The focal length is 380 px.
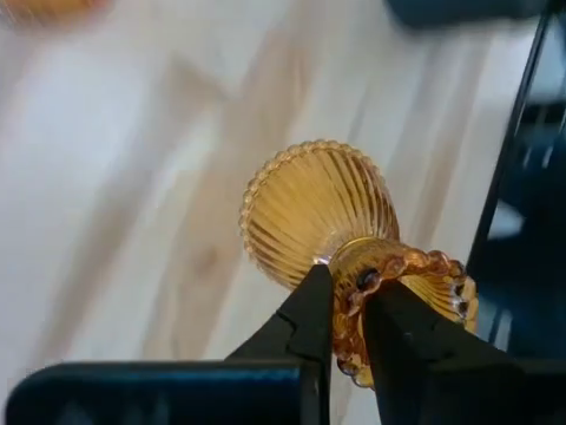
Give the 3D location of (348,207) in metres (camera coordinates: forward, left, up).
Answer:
(0.129, -0.022, 0.002)

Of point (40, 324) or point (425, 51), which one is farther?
point (425, 51)

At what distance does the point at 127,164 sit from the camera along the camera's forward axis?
20.7 cm

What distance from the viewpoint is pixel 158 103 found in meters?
0.21

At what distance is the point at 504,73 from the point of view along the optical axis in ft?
1.21

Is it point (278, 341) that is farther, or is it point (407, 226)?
point (407, 226)

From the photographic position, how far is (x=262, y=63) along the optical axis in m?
0.24

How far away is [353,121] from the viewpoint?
0.915ft

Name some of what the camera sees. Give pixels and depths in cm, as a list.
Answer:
- amber holder (322, 213): 13.0 cm

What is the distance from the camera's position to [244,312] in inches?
9.83

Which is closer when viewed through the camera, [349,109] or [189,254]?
[189,254]

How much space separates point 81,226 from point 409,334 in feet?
0.60

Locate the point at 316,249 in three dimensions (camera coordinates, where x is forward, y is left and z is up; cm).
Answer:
(12.6, -1.1, -1.2)

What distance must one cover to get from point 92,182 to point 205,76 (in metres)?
0.09

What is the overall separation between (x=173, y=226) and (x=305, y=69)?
0.13 m

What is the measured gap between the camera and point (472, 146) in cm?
35.5

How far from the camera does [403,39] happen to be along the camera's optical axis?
0.975ft

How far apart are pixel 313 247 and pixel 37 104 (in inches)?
5.90
